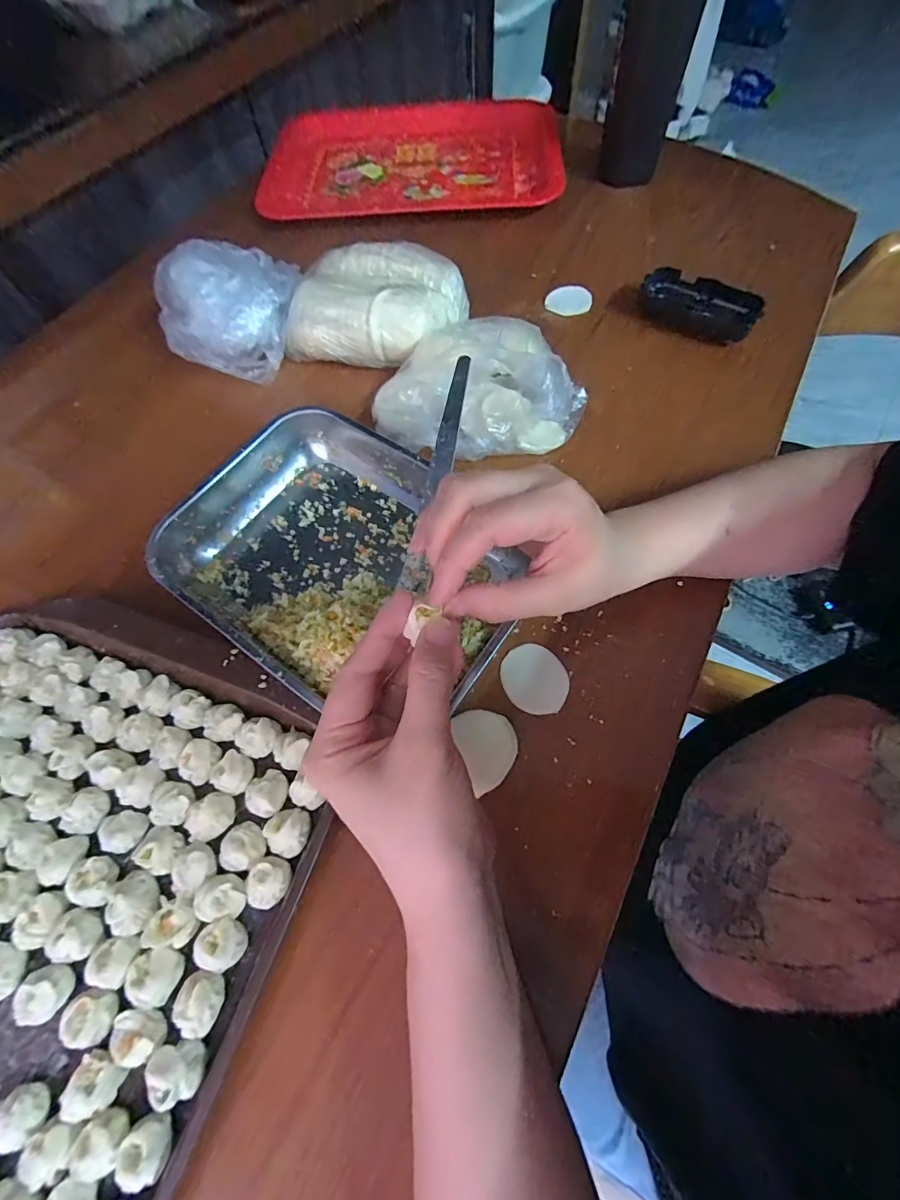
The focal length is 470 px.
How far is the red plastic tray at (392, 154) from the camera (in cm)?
61.4
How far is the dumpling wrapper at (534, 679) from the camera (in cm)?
32.0
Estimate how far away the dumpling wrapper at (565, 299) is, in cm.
48.4
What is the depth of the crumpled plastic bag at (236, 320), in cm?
44.7
